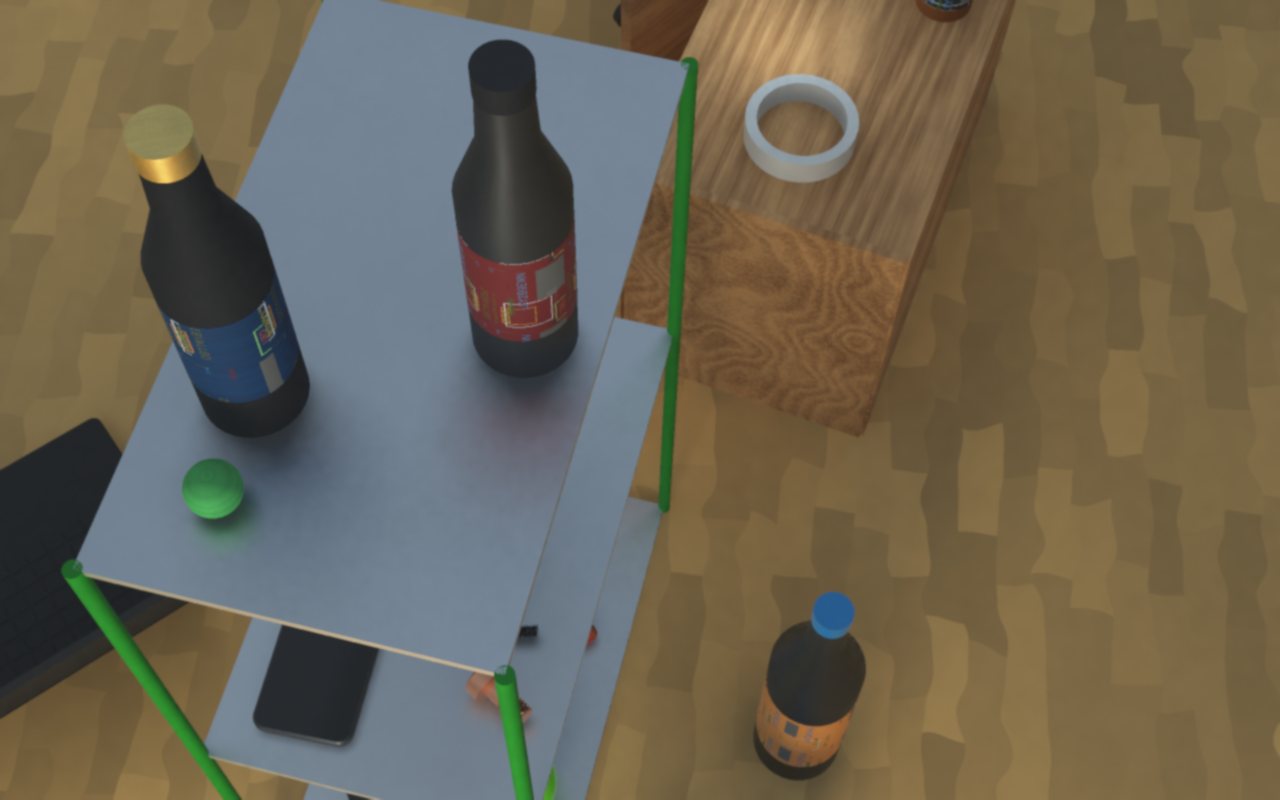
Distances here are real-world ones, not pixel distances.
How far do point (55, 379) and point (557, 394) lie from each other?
904mm

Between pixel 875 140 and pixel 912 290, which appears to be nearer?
pixel 875 140

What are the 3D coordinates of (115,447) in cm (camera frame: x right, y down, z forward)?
(-49.7, 4.5, 164.6)

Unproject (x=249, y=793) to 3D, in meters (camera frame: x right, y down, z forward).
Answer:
(-0.338, 0.340, 1.500)

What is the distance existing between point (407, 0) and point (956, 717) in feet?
3.230

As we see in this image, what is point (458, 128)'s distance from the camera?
104.4 centimetres

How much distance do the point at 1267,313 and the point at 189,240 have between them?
126.7 cm

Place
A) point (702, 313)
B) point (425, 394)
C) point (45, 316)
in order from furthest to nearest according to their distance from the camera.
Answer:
point (45, 316)
point (702, 313)
point (425, 394)

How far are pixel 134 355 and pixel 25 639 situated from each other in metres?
0.306

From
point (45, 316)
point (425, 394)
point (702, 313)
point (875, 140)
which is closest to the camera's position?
point (425, 394)

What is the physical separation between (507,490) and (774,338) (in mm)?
685

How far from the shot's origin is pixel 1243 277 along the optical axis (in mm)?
1768

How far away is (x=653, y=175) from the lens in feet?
3.378

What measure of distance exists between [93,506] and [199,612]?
0.485ft

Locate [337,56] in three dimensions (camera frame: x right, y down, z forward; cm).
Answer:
(-18.6, -21.2, 107.0)

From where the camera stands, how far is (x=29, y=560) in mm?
1589

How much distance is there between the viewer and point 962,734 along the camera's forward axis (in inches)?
60.37

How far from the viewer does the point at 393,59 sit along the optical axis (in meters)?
1.069

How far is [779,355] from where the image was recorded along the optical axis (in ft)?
5.249

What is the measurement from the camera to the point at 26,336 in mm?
1717

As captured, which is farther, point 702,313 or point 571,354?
point 702,313

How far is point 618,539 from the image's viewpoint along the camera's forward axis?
161.3 cm
